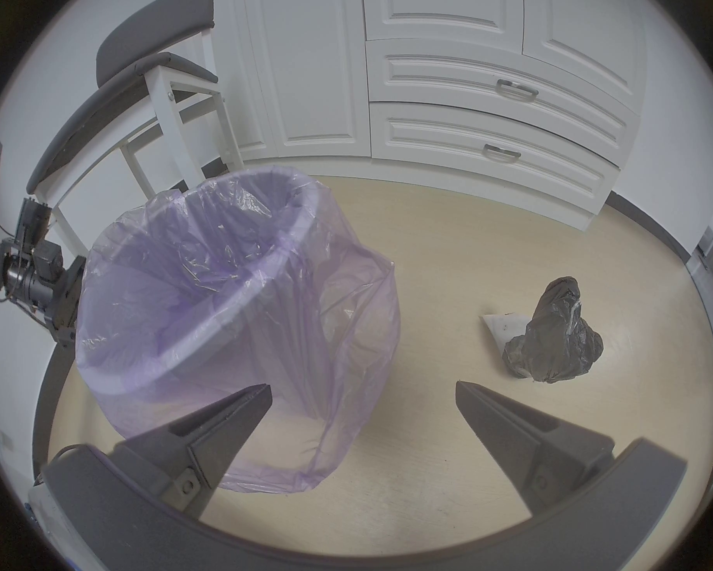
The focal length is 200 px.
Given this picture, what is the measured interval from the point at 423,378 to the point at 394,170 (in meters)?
0.634

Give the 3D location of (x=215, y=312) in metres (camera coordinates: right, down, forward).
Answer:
(-0.055, 0.010, 0.069)

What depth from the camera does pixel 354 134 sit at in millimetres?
563

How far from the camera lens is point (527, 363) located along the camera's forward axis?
0.193 m

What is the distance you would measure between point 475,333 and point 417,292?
0.125 meters

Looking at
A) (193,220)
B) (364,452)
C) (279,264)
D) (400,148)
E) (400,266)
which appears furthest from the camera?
(400,148)

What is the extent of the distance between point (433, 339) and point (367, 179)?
0.611m

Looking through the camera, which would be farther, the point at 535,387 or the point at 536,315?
the point at 535,387

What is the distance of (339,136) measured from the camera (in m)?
0.584

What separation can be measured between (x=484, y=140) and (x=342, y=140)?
447mm

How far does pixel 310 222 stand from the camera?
10.1cm

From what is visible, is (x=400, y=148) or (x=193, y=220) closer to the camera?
(x=193, y=220)

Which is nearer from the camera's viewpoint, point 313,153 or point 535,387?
point 535,387

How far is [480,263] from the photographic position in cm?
39.2

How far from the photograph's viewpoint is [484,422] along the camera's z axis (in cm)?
6.4

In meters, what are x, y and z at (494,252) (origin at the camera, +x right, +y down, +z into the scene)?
(0.322, -0.077, 0.410)

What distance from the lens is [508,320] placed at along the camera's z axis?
25.5cm

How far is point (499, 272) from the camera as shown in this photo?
373 millimetres

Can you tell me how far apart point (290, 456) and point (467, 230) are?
1.911 feet

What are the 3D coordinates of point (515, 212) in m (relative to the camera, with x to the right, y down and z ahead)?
(0.505, -0.232, 0.513)

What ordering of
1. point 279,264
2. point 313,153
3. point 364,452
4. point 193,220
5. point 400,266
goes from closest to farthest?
point 279,264 → point 193,220 → point 364,452 → point 400,266 → point 313,153

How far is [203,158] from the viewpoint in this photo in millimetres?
848

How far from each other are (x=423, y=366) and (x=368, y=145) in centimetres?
65.3
